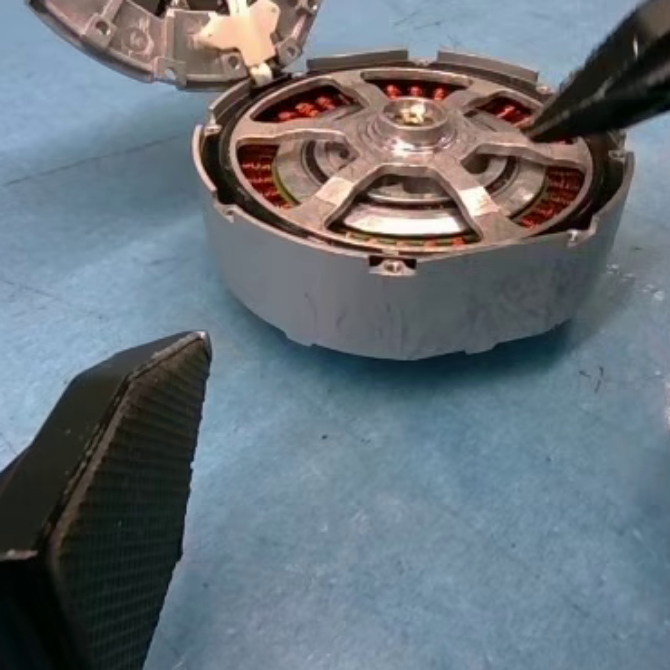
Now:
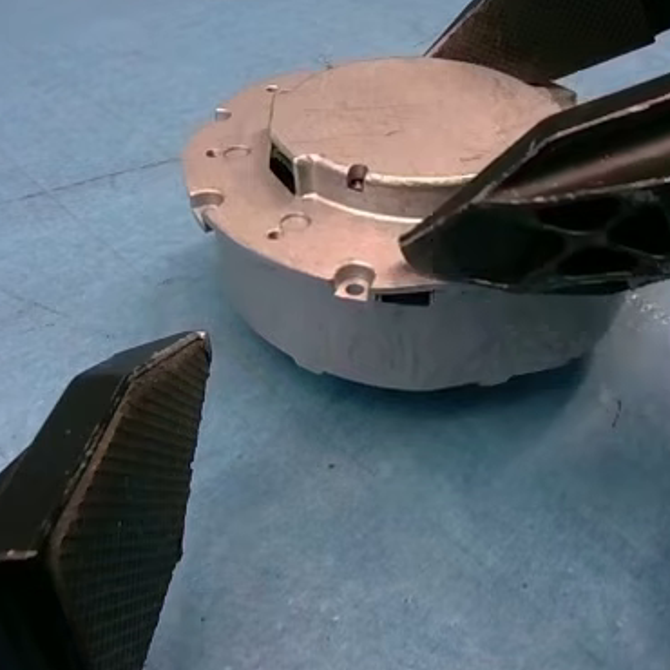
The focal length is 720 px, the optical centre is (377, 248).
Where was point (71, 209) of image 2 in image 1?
[57, 193]
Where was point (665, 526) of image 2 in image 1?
[646, 484]
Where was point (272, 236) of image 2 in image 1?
moved
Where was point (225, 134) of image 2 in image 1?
moved
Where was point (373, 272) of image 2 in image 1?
moved
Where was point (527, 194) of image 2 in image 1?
moved
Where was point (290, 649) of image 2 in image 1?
[290, 611]
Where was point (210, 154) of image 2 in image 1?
moved
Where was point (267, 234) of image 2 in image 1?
moved
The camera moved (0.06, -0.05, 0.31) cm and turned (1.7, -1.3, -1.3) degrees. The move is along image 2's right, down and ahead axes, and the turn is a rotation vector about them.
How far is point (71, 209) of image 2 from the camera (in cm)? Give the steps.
In image 1: (57, 193)
Lens distortion: small
Corrected for the turn = (57, 193) rotated by (-1.7, 1.3, 1.3) degrees = (78, 208)
Disparity in x = 78 - 71 = 7 px, too small to triangulate
Estimated depth ≈ 18.8 cm
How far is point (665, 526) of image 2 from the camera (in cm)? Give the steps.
In image 1: (646, 484)
Lens distortion: small
Corrected for the turn = (646, 484) rotated by (-1.7, 1.3, 1.3) degrees = (662, 516)
Disparity in y = 516 - 526 = -10 px
Pixels from centre = 516 - 248 = 268 px
Depth = (focal length × move down - pixels from centre × move ahead) / disparity = (720 × (-0.05) - 268 × 0.31) / (-10) = (-36 - 83.08) / (-10) = -119.08 / (-10) = 11.9 cm
